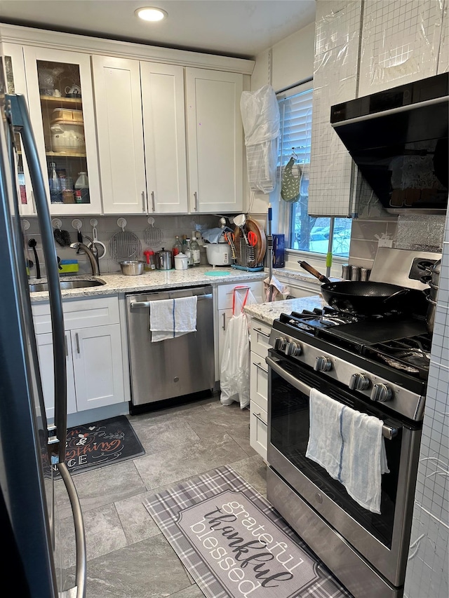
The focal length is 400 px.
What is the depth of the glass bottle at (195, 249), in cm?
335.7
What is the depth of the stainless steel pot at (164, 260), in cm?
319.9
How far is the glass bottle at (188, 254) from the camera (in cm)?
336.3
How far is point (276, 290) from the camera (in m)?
2.918
